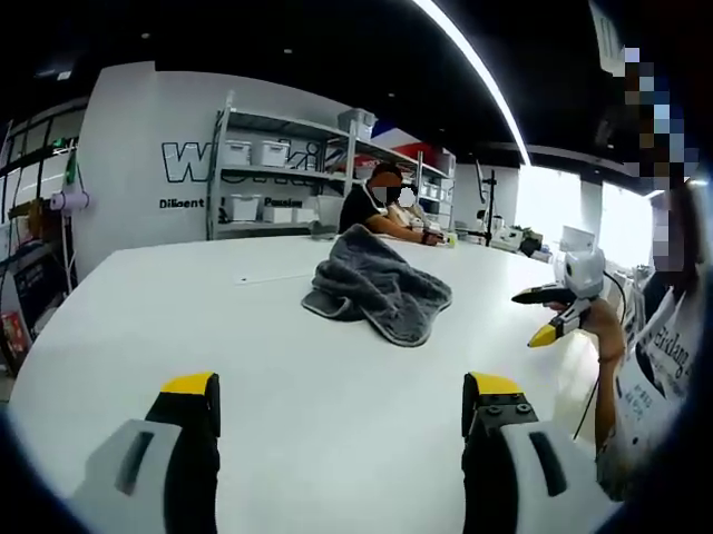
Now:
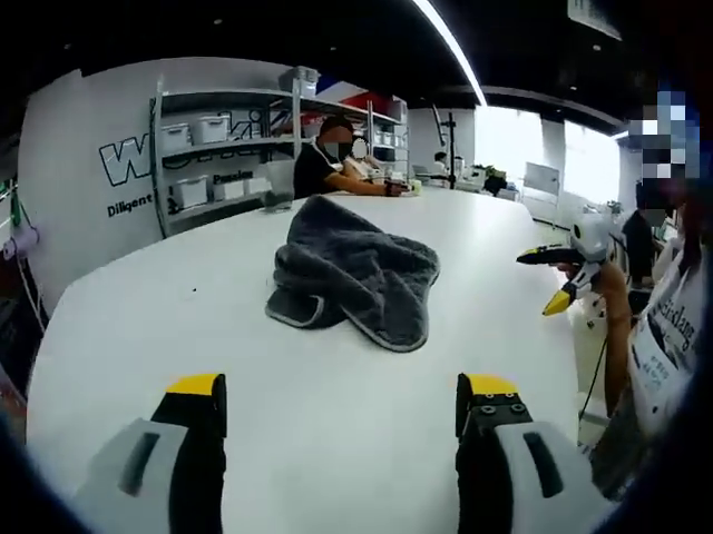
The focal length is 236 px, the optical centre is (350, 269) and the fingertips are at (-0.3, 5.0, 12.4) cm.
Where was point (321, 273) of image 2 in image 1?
[351, 280]
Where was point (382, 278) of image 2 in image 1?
[399, 296]
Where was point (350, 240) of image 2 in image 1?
[379, 263]
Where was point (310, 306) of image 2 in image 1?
[337, 304]
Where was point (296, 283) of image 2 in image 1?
[330, 286]
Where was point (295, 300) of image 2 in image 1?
[327, 299]
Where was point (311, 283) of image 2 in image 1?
[341, 287]
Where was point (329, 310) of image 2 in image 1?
[353, 309]
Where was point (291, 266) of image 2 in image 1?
[328, 274]
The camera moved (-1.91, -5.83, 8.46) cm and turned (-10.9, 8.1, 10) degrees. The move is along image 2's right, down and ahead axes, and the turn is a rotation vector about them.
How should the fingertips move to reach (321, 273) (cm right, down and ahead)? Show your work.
In image 1: (351, 280)
Lens distortion: small
Without the rotation = (351, 280) rotated by (10.9, -8.1, -10) degrees = (315, 238)
Disparity in y = 238 - 273 = -35 px
Pixels from centre = 238 - 269 = -31 px
Depth = (focal length · move down - pixels from centre · move ahead) / disparity = (236 · (-5.83) - (-31) · 8.46) / (-35) = (-1375.88 - (-262.26)) / (-35) = -1113.62 / (-35) = 31.8 cm
Right of the camera = (x - centre x) · depth / focal length = (321 - 350) · 31.8 / 236 = -3.9 cm
Down from the camera = (y - centre y) · depth / focal length = (273 - 269) · 31.8 / 236 = 0.5 cm
Offset = (right, down, depth) - fingertips = (-3.9, 0.5, 31.8) - (-0.3, 5.0, 12.4) = (-3.6, -4.5, 19.4) cm
If I closed now, would that point be between the fingertips? no
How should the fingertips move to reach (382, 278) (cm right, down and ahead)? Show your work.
In image 1: (399, 296)
Lens distortion: small
Without the rotation = (399, 296) rotated by (10.9, -8.1, -10) degrees = (365, 245)
Disparity in y = 245 - 278 = -33 px
Pixels from centre = 245 - 269 = -24 px
Depth = (focal length · move down - pixels from centre · move ahead) / disparity = (236 · (-5.83) - (-24) · 8.46) / (-33) = (-1375.88 - (-203.04)) / (-33) = -1172.84 / (-33) = 35.5 cm
Right of the camera = (x - centre x) · depth / focal length = (382 - 350) · 35.5 / 236 = 4.8 cm
Down from the camera = (y - centre y) · depth / focal length = (278 - 269) · 35.5 / 236 = 1.4 cm
Offset = (right, down, depth) - fingertips = (4.8, 1.4, 35.5) - (-0.3, 5.0, 12.4) = (5.1, -3.6, 23.1) cm
If I closed now, would that point be between the fingertips? no
